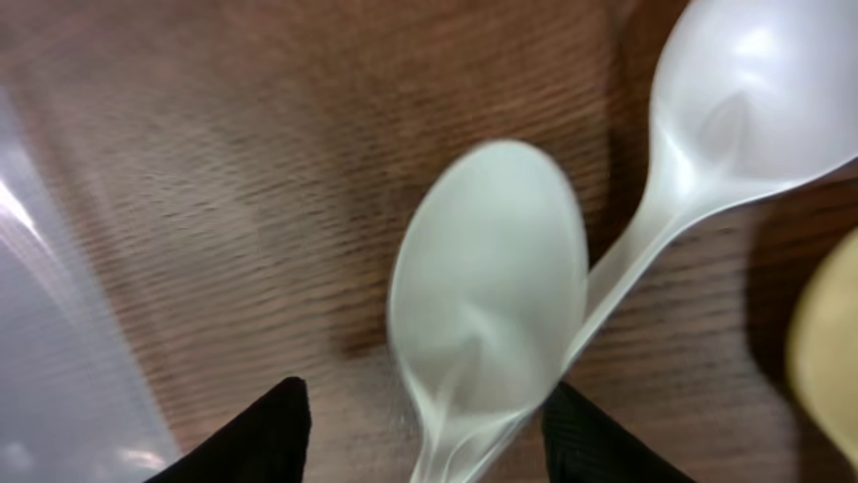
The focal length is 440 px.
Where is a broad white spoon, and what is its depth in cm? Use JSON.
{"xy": [489, 274], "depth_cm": 9.0}
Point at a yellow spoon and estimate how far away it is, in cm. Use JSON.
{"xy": [823, 333], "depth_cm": 7.4}
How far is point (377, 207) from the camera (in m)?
0.093
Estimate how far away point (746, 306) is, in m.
0.085
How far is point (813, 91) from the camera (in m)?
0.074
